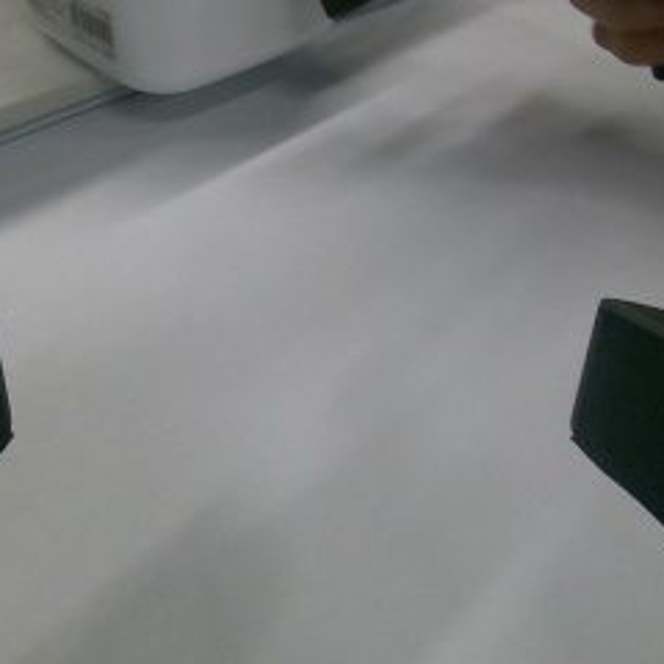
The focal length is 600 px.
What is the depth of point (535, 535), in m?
0.15
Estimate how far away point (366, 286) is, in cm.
19.8
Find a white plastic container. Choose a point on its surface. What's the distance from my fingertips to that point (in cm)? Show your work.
Where the fingertips would meet: pixel (302, 343), depth ≈ 11.2 cm
White plastic container: pixel (175, 34), depth ≈ 21.2 cm
Forward = object depth - fingertip depth = 21.2 - 11.2 = 10.0 cm
Right of the fingertips ≈ -3.6 cm
Down from the fingertips ≈ -10.7 cm
Straight-line distance = √(forward² + right² + down²) = √(10.0² + (-3.6)² + (-10.7)²) = 15.1 cm
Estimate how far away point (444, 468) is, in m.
0.16
